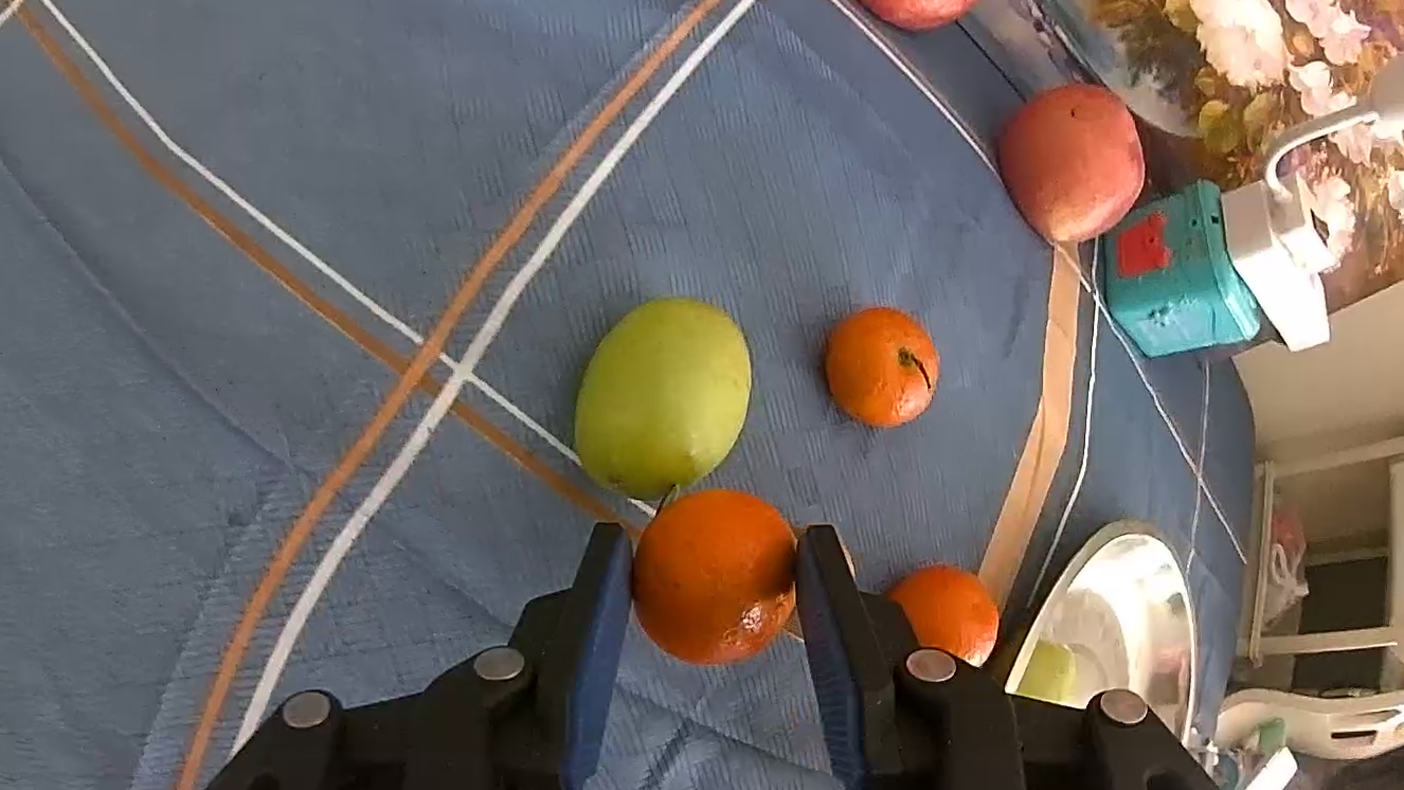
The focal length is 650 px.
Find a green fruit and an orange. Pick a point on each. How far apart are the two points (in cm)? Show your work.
Green fruit: at (662, 400), depth ≈ 14.2 cm
Orange: at (715, 558), depth ≈ 11.1 cm
Difference across the image ≈ 2.8 cm
Depth difference = 14.2 − 11.1 = 3.1 cm
Total distance = √(difference across the image² + depth difference²) = √(2.8² + 3.1²) = 4.2 cm
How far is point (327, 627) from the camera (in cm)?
12.2
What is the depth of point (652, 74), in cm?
19.4
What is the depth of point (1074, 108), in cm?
24.8
